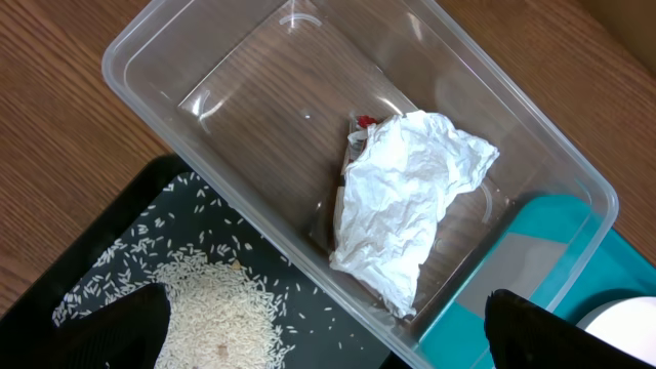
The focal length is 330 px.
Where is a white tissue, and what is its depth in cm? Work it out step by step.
Location: (424, 162)
Opposite edges: (345, 176), (437, 225)
Apparent size = sqrt((437 - 345)^2 + (225 - 176)^2) = 104 px
Real size: about 8.0 cm
Depth = focal length * real size / apparent size = 330 * 8.0 / 104 = 25.4 cm
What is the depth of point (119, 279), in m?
0.27
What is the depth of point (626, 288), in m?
0.34
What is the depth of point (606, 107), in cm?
35.3
